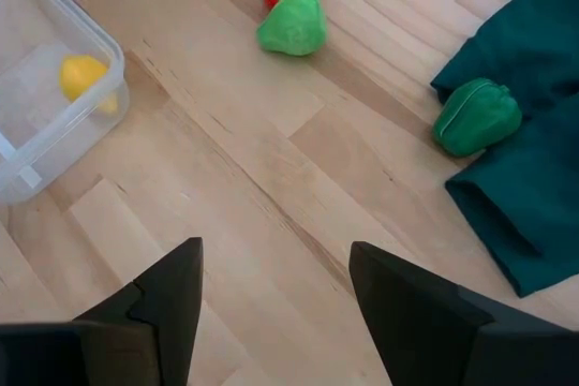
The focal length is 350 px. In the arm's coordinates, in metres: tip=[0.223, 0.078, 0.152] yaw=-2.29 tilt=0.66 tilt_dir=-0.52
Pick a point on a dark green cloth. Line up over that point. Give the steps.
Dark green cloth: at (518, 192)
Going straight down, the gripper lands at: (288, 281)
Offset right in the picture: about 0.162 m
Offset up in the picture: about 0.058 m
Picture right, in the arm's axes = (cos(yaw), sin(yaw)) = (cos(-2.29), sin(-2.29)) = (-0.659, -0.752)
Picture up, in the arm's axes = (-sin(yaw), cos(yaw)) = (0.752, -0.659)
Move = offset right * picture right + offset up * picture up = 0.162 * (-0.659, -0.752) + 0.058 * (0.752, -0.659) = (-0.063, -0.160) m
New position = tip + move = (0.223, 0.078) + (-0.063, -0.160) = (0.160, -0.082) m
Distance to move = sqrt((-0.063)^2 + (-0.160)^2) = 0.172 m
Lined up before moving (within 0.02 m)? 0.172 >= 0.02, so no
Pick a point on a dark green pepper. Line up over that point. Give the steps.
Dark green pepper: at (480, 118)
Going straight down, the gripper lands at: (288, 281)
Offset right in the picture: about 0.143 m
Offset up in the picture: about 0.112 m
Picture right, in the arm's axes = (cos(yaw), sin(yaw)) = (cos(-2.29), sin(-2.29)) = (-0.659, -0.752)
Picture up, in the arm's axes = (-sin(yaw), cos(yaw)) = (0.752, -0.659)
Move = offset right * picture right + offset up * picture up = 0.143 * (-0.659, -0.752) + 0.112 * (0.752, -0.659) = (-0.010, -0.181) m
New position = tip + move = (0.223, 0.078) + (-0.010, -0.181) = (0.213, -0.103) m
Distance to move = sqrt((-0.010)^2 + (-0.181)^2) = 0.181 m
Lined up before moving (within 0.02 m)? 0.181 >= 0.02, so no
